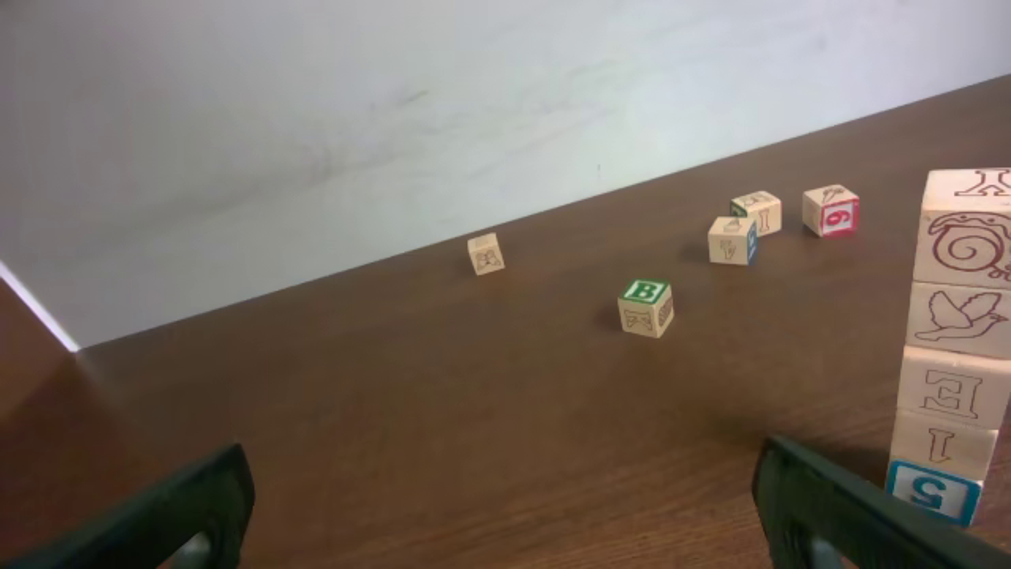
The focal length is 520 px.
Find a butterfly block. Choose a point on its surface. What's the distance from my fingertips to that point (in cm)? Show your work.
Where the fingertips would meet: pixel (501, 467), depth ≈ 9.5 cm
Butterfly block: pixel (648, 299), depth ≈ 37.1 cm
Ahead = object depth - fingertip depth = 37.1 - 9.5 = 27.6 cm
Right of the fingertips ≈ 10.3 cm
Down from the fingertips ≈ -2.4 cm
Straight-line distance = sqrt(ahead^2 + right^2 + down^2) = sqrt(27.6^2 + 10.3^2 + (-2.4)^2) = 29.6 cm
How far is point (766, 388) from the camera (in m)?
0.31
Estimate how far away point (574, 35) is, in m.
0.54
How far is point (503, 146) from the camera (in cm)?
58.7
